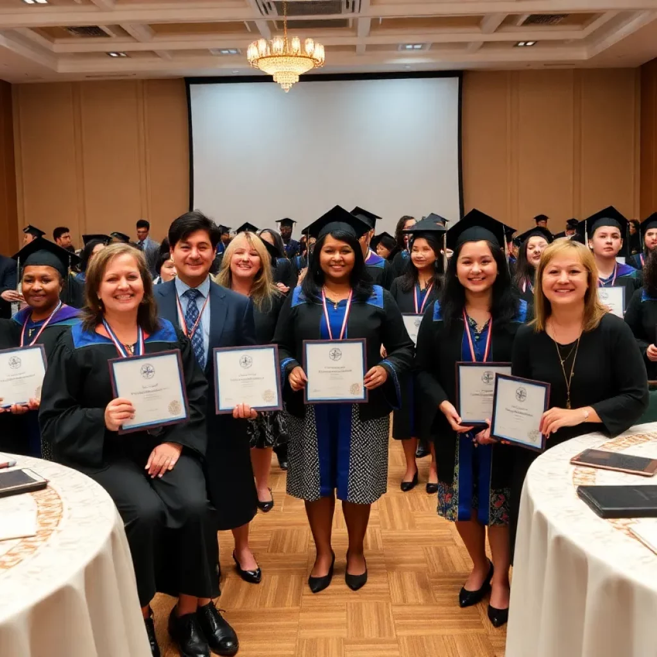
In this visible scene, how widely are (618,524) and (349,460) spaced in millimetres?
1821

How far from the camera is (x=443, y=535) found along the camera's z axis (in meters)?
4.32

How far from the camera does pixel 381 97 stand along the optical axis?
14117 mm

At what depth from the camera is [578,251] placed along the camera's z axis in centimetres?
280

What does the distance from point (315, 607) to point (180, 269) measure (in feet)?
5.74

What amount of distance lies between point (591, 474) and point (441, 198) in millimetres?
12551

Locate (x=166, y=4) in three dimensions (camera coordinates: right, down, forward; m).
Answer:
(-2.28, -4.56, 10.10)

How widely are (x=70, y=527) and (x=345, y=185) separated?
515 inches

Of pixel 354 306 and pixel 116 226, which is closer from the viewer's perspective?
pixel 354 306

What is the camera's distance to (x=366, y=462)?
11.6 ft

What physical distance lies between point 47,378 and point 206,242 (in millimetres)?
968

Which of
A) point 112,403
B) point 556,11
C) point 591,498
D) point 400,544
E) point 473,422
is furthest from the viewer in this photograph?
point 556,11

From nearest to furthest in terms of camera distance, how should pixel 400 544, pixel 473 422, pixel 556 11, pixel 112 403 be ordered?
pixel 112 403
pixel 473 422
pixel 400 544
pixel 556 11

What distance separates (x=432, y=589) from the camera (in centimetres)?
364

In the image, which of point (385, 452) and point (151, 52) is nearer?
point (385, 452)

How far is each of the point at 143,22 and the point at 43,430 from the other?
905 centimetres

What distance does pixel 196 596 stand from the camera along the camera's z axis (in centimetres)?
284

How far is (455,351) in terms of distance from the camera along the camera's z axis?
10.9 feet

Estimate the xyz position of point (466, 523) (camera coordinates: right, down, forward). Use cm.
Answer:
(65, 91, 337)

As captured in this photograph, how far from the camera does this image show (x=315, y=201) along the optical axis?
14.5 meters

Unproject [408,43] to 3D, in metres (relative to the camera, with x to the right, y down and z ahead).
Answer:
(1.34, -4.77, 12.02)

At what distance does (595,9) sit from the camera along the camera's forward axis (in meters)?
9.84

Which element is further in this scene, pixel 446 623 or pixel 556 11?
pixel 556 11
